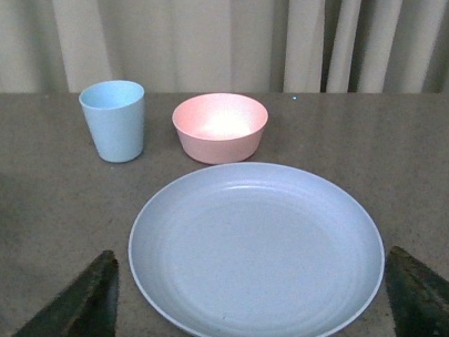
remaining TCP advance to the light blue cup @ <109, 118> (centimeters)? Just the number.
38.6
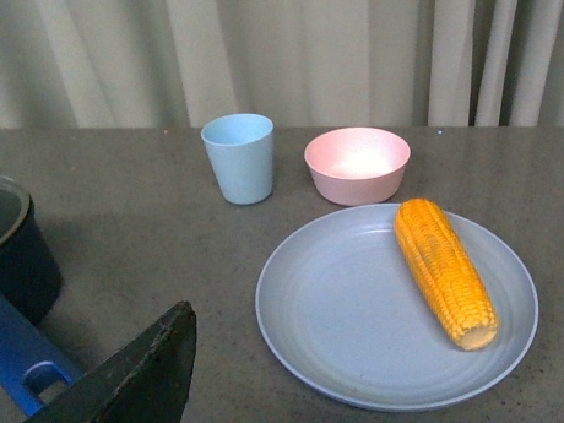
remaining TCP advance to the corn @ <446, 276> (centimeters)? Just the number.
22.6
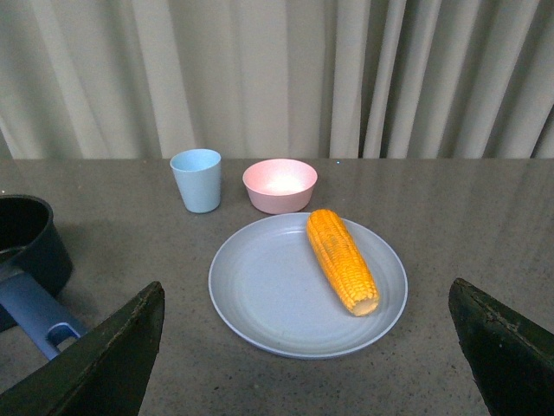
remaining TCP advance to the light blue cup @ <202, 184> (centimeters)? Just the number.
39.3
